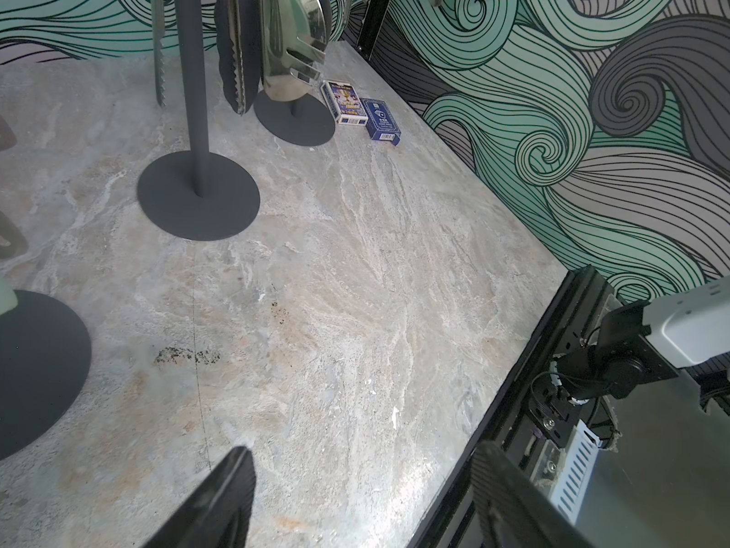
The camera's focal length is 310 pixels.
### Out of the spot at pixel <527, 376> and the spot at pixel <168, 337>, which is closer in?
a. the spot at pixel <168, 337> b. the spot at pixel <527, 376>
a

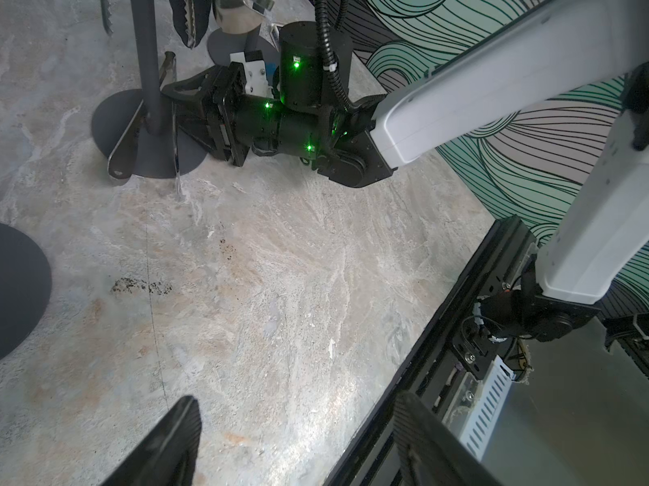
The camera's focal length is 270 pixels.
### Out of the spot at pixel <615, 455> and the spot at pixel <523, 237>, which is closer in?
a. the spot at pixel <615, 455> b. the spot at pixel <523, 237>
a

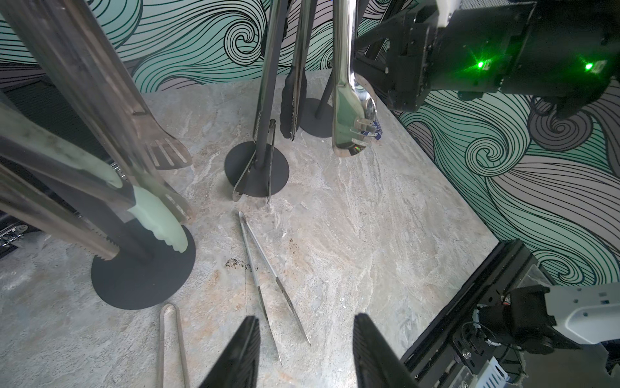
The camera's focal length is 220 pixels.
### Out of the spot at pixel <242, 110> and the spot at pixel <550, 328>, which is closer in?
a. the spot at pixel <550, 328> b. the spot at pixel <242, 110>
a

